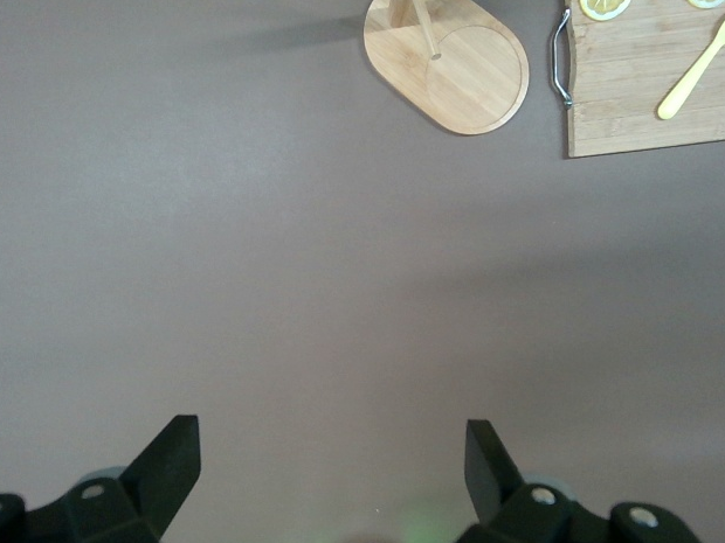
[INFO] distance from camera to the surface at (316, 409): 65.0 cm
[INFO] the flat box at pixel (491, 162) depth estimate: flat box not found
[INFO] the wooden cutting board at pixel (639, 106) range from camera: 56.0 cm
